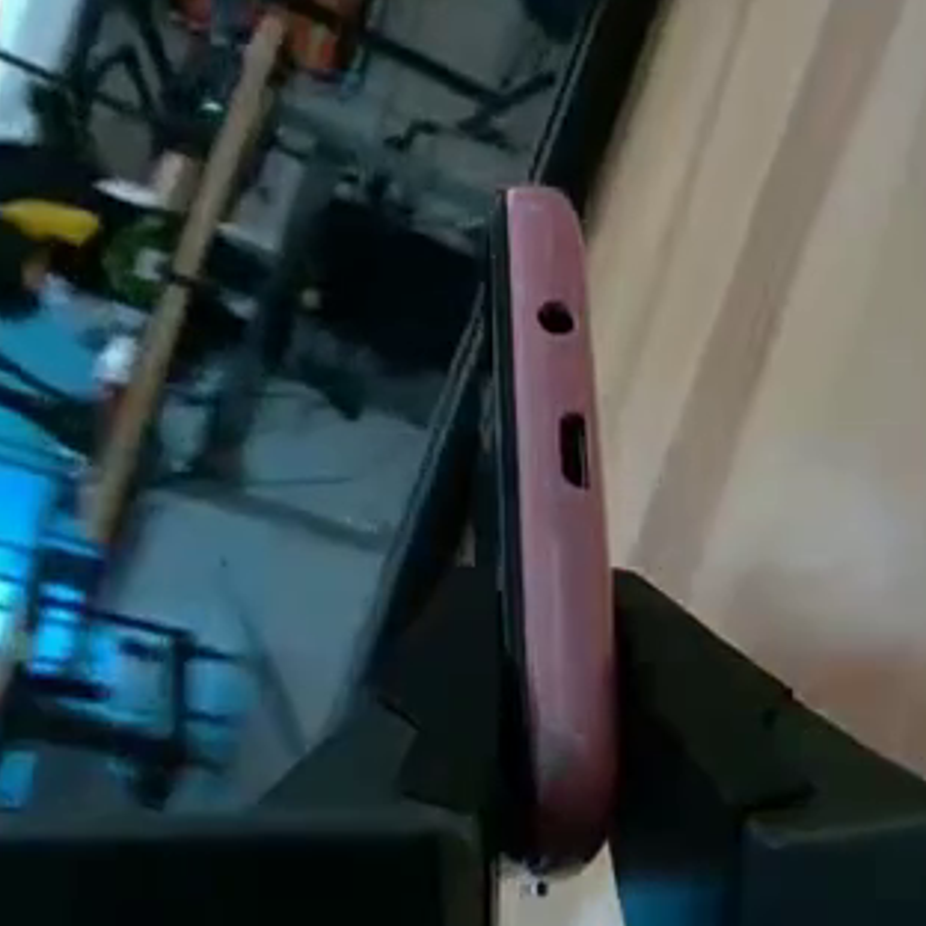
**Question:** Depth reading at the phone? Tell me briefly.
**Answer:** Maybe 0.093 m.

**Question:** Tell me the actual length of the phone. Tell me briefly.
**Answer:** Around 0.069 m long.

